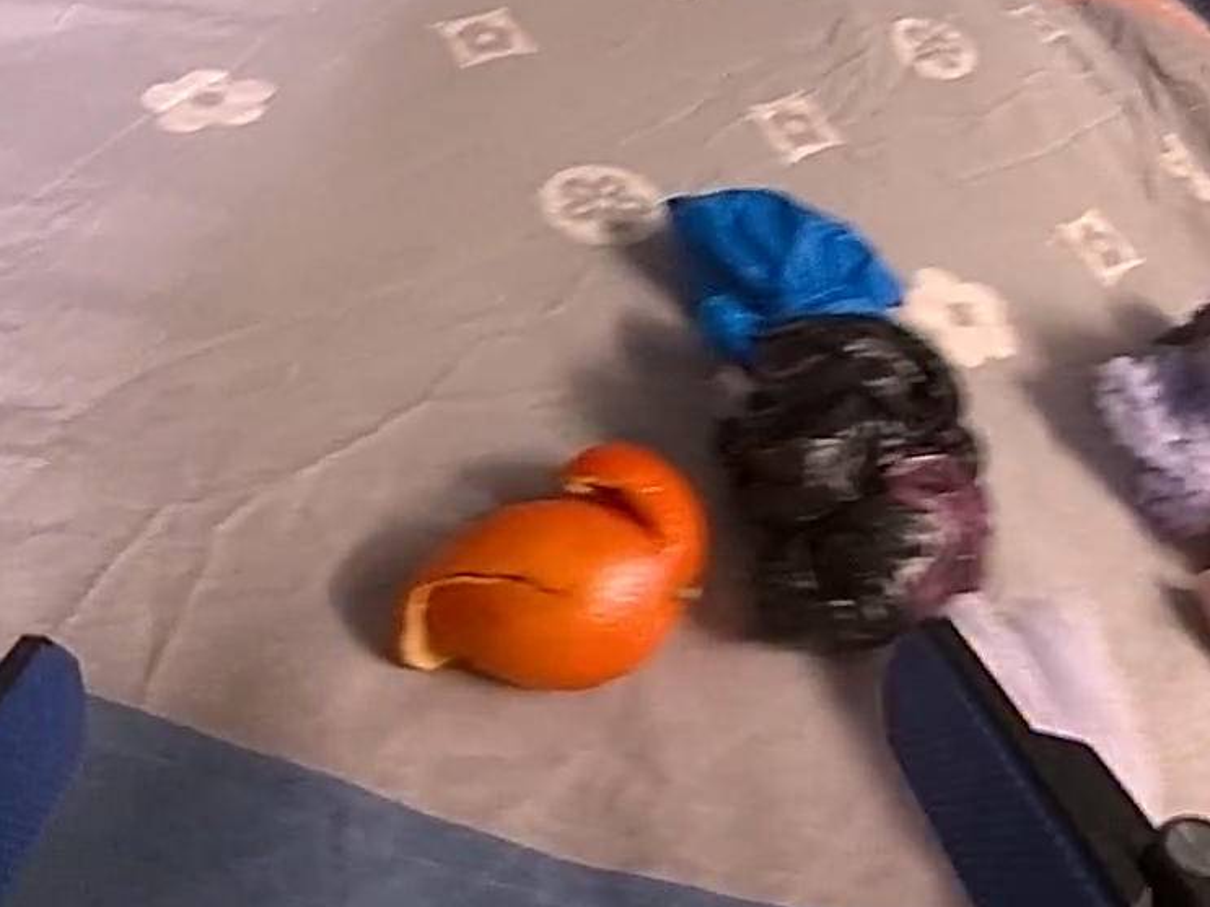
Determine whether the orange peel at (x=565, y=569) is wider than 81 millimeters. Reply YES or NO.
NO
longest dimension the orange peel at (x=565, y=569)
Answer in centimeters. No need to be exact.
7
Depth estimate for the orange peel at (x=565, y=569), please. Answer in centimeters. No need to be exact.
20
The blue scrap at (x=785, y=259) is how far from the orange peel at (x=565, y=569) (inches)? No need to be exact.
5
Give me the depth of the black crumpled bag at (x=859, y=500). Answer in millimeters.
215
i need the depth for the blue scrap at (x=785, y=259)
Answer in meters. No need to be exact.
0.28
